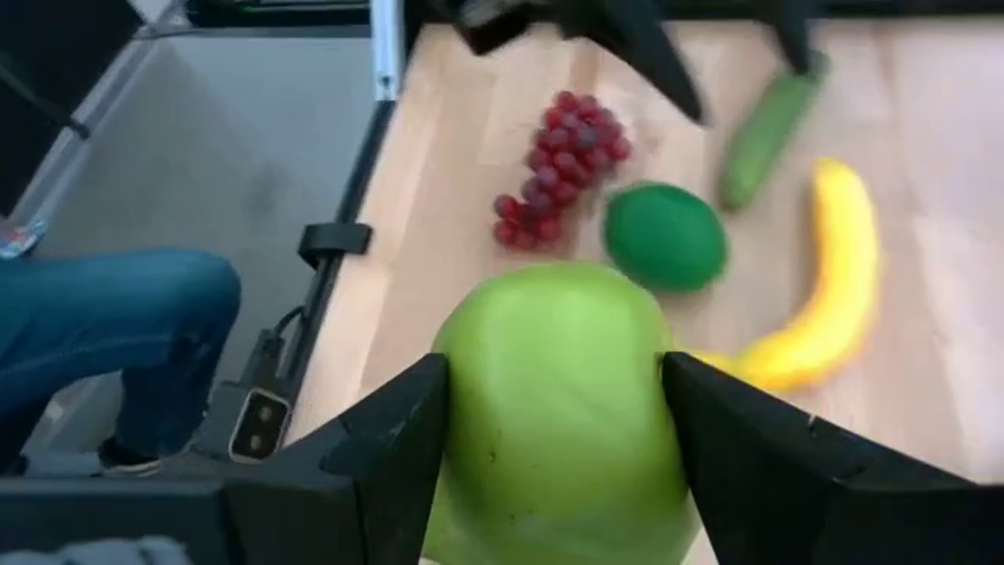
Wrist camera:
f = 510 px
Q1. What width must the gripper clear to close on the green lime-like fruit near [664, 233] (centimetres)?
A1. It's about 7.5 centimeters across.

Q2. Which one is closer up, the cucumber near [769, 127] or the banana near [796, 355]?
A2. It's the banana.

